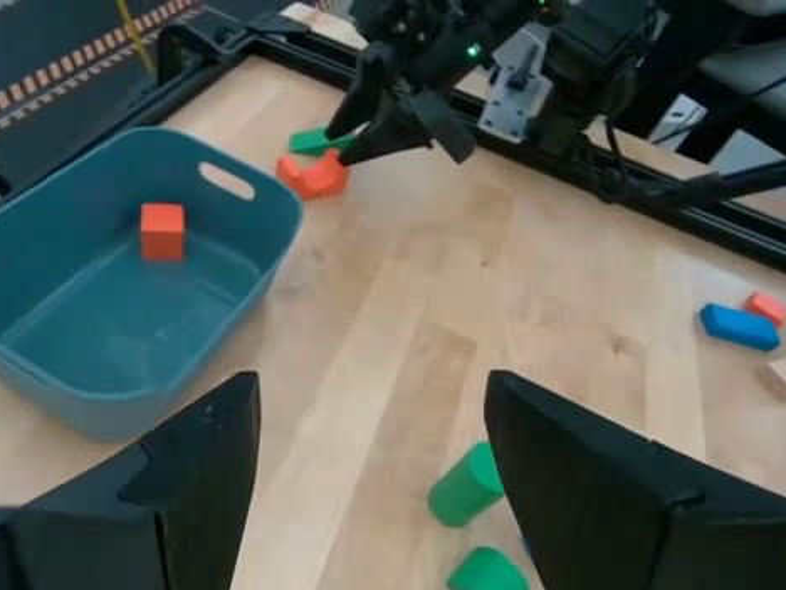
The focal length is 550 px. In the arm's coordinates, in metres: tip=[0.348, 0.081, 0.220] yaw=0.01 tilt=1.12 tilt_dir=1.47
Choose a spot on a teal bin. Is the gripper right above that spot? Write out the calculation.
Teal bin: at (115, 288)
Spot straight below the gripper: below the picture
Offset right in the picture: about -0.115 m
Offset up in the picture: about 0.215 m
Picture right, in the arm's axes = (cos(yaw), sin(yaw)) = (cos(0.01), sin(0.01)) = (1.000, 0.010)
Picture up, in the arm's axes = (-sin(yaw), cos(yaw)) = (-0.010, 1.000)
Move = offset right * picture right + offset up * picture up = -0.115 * (1.000, 0.010) + 0.215 * (-0.010, 1.000) = (-0.117, 0.214) m
Goal = tip + move = (0.348, 0.081) + (-0.117, 0.214) = (0.231, 0.295) m
Distance to move = sqrt((-0.117)^2 + 0.214^2) = 0.244 m
Lined up (within 0.02 m)? 0.244 >= 0.02, so no
